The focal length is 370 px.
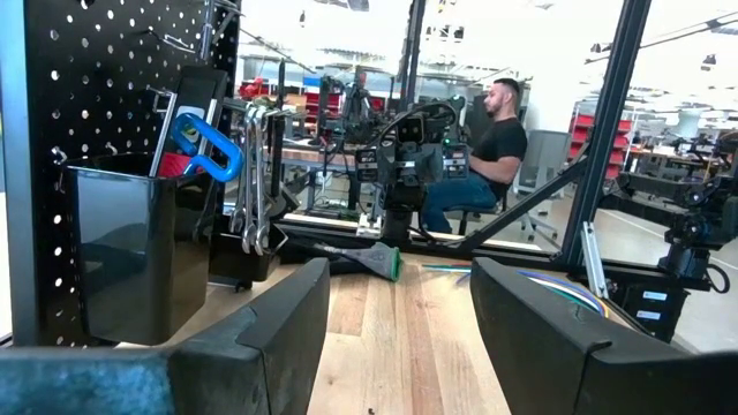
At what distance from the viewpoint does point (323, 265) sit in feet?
0.327

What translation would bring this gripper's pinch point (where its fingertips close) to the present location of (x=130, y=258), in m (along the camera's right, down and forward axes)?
(-0.180, 0.015, 0.152)

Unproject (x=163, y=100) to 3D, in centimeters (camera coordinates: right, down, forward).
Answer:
(-20.3, -10.7, 36.1)

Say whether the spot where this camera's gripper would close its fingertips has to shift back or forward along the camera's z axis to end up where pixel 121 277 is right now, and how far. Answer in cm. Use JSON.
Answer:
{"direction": "forward", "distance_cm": 15.8}

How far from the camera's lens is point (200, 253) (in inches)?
12.67

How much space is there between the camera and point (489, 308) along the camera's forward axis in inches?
3.66

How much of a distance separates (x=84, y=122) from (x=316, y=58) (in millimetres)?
4742

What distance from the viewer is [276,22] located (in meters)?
4.538

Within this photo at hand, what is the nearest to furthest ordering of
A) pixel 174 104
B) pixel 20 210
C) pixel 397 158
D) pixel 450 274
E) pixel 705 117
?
pixel 20 210, pixel 174 104, pixel 397 158, pixel 450 274, pixel 705 117

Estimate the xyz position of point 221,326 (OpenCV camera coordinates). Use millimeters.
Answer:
(-26, 20, 65)

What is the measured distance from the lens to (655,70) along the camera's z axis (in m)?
3.913

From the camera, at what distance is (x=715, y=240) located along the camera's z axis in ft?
2.354

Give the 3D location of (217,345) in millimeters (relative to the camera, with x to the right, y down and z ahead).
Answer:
(-24, 21, 58)

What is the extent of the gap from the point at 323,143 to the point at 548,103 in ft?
10.107

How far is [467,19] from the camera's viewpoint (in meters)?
4.337

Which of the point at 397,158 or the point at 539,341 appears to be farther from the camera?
the point at 397,158

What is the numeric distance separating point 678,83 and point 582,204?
4.442 m

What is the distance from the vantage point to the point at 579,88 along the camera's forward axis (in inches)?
160.62

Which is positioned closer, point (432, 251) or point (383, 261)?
point (383, 261)

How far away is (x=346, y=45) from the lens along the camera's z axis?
457.0cm

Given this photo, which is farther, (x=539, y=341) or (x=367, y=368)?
(x=367, y=368)

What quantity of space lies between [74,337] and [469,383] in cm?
36.1

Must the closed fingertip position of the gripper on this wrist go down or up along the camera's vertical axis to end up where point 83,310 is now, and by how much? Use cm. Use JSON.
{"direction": "down", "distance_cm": 5.8}

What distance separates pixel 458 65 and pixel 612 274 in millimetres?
4184

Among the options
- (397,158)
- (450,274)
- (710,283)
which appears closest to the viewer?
(397,158)

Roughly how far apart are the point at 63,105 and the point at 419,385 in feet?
1.256

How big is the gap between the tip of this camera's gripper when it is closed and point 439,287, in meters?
0.532
